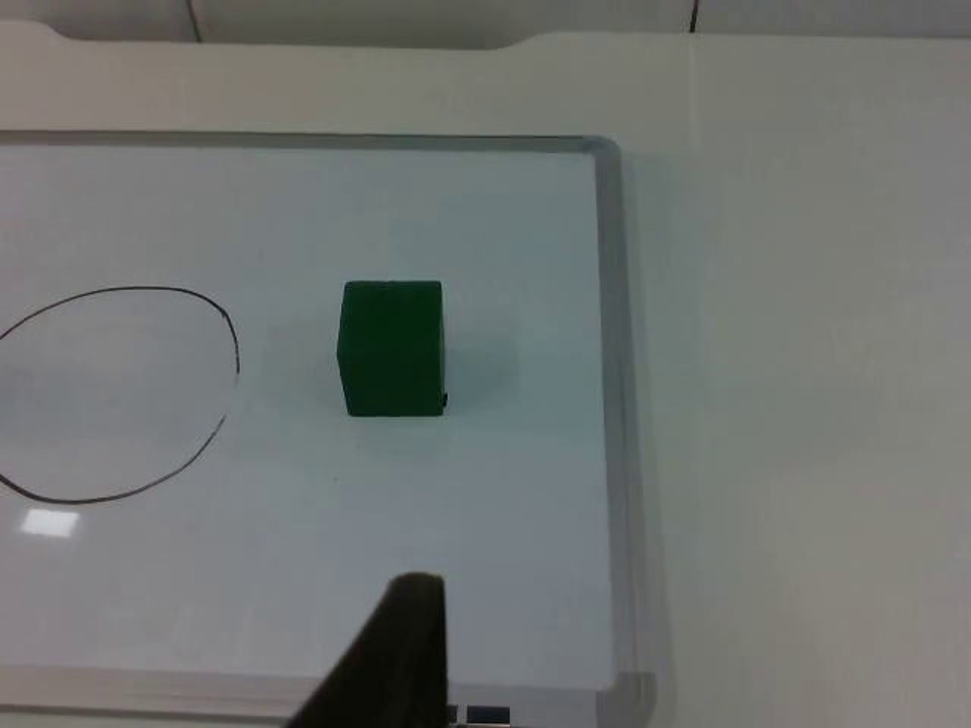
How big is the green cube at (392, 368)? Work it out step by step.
Physical size ≈ 6.8 cm
Edge pixels: (392, 281), (392, 416)
Size in pixels = 416 − 281 = 135 px
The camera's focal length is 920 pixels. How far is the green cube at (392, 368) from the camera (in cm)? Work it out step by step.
Distance from the camera = focal length × physical size ÷ size in pixels = 920 × 6.8 ÷ 135 = 46.3 cm
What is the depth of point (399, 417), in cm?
46.9
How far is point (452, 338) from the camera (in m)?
0.502
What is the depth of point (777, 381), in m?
0.481
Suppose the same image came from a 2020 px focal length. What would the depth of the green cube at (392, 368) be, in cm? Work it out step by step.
Distance from the camera = focal length × physical size ÷ size in pixels = 2020 × 6.8 ÷ 135 = 101.7 cm
